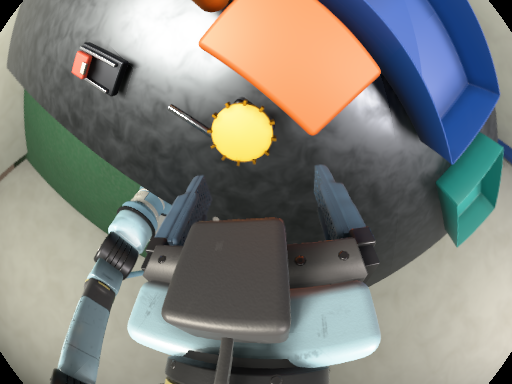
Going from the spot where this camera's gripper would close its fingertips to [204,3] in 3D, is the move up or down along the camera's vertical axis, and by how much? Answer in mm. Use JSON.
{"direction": "up", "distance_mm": 302}

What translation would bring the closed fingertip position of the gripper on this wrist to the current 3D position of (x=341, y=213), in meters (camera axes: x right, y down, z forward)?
(0.045, 0.020, -0.062)

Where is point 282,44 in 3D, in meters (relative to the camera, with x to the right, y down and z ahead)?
(0.033, -0.186, 0.175)

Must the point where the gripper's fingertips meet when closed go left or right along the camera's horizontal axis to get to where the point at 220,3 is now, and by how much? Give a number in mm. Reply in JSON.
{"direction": "left", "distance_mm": 66}

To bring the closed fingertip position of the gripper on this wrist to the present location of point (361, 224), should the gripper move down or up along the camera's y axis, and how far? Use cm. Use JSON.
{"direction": "down", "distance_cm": 2.5}

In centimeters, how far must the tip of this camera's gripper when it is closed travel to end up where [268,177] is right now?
28.0

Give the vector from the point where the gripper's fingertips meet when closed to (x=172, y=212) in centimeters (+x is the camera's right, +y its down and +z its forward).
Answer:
(-6.1, 2.2, -4.2)

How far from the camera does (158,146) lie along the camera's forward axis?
39.6 centimetres

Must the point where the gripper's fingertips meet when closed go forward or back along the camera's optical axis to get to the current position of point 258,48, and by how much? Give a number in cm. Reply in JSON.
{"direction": "forward", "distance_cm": 2.2}

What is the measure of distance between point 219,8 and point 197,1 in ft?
0.20

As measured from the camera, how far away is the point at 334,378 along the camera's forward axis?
1.51m

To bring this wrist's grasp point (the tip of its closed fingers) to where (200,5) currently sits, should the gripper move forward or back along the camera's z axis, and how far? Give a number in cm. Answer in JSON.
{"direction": "forward", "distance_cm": 2.3}

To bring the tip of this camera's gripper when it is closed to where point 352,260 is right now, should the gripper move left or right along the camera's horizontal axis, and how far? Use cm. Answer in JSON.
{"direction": "right", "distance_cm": 3.4}

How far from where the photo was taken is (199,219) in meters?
0.14

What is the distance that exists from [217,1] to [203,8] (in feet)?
0.12

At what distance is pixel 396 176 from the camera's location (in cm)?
40.5

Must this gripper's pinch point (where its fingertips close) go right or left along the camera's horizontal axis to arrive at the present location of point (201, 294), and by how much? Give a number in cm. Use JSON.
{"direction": "left", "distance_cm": 1.6}

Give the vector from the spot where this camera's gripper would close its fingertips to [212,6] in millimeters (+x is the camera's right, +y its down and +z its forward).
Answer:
(-79, -316, 33)

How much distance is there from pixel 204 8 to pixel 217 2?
0.099 feet

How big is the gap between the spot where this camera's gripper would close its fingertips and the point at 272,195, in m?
0.31
